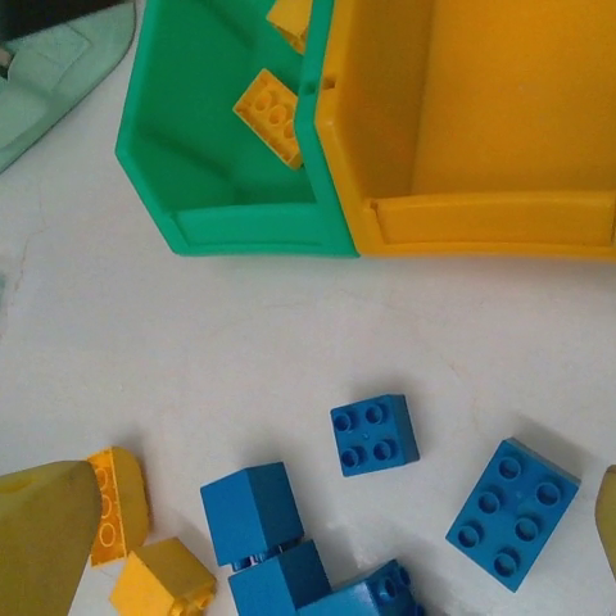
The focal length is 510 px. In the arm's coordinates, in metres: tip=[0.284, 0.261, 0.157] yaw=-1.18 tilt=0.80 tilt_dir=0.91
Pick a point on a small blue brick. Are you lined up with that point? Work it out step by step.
Small blue brick: at (371, 429)
Spot straight below the gripper: (490, 449)
Gap right in the image: about -0.053 m
Gap up in the image: about 0.007 m
Image right, in the arm's axes = (cos(yaw), sin(yaw)) = (cos(-1.18), sin(-1.18)) = (0.381, -0.925)
Image up, in the arm's axes = (-sin(yaw), cos(yaw)) = (0.925, 0.381)
Move = gap right * image right + gap up * image up = -0.053 * (0.381, -0.925) + 0.007 * (0.925, 0.381) = (-0.014, 0.052) m
Goal = tip + move = (0.284, 0.261) + (-0.014, 0.052) = (0.270, 0.313) m
Length of the move = sqrt((-0.014)^2 + 0.052^2) = 0.054 m
Lined up (within 0.02 m)? 0.054 >= 0.02, so no
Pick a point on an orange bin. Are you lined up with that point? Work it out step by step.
Orange bin: at (485, 125)
Spot straight below the gripper: (490, 449)
Gap right in the image: about 0.003 m
Gap up in the image: about 0.150 m
Image right, in the arm's axes = (cos(yaw), sin(yaw)) = (cos(-1.18), sin(-1.18)) = (0.381, -0.925)
Image up, in the arm's axes = (-sin(yaw), cos(yaw)) = (0.925, 0.381)
Move = gap right * image right + gap up * image up = 0.003 * (0.381, -0.925) + 0.150 * (0.925, 0.381) = (0.140, 0.054) m
Goal = tip + move = (0.284, 0.261) + (0.140, 0.054) = (0.424, 0.315) m
Length of the move = sqrt(0.140^2 + 0.054^2) = 0.150 m
Lined up (within 0.02 m)? 0.150 >= 0.02, so no
